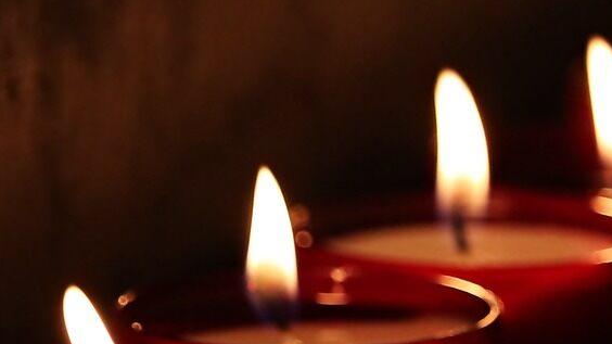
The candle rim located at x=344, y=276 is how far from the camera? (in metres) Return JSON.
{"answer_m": 0.530}
